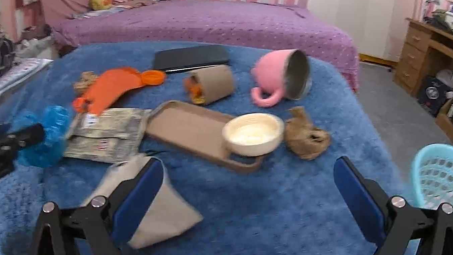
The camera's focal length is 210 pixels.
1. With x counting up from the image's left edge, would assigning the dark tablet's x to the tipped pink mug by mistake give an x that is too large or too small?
too small
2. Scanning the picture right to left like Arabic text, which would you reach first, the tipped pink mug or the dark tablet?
the tipped pink mug
